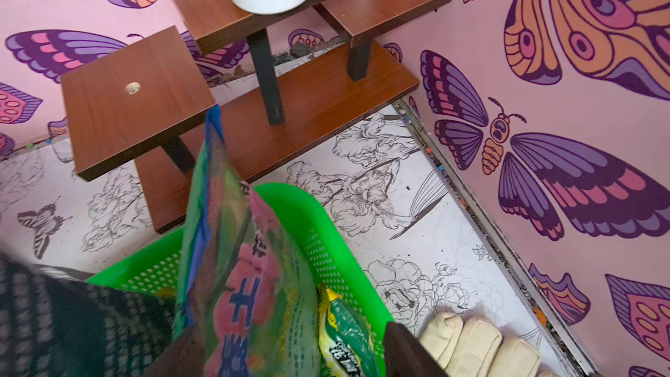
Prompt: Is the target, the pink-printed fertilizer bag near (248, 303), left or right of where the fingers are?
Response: Easy: left.

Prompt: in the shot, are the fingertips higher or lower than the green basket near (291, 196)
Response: In the shot, the fingertips appear lower than the green basket near (291, 196).

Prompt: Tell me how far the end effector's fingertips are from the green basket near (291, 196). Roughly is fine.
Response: It's 0.22 m.

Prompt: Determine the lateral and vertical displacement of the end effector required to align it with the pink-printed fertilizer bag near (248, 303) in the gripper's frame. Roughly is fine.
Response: Shift 0.03 m left and 0.05 m down.

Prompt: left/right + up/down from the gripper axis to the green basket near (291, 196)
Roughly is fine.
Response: Go 0.01 m left and 0.07 m down.

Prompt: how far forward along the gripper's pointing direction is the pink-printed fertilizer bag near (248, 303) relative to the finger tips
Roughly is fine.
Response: 0.06 m or so.

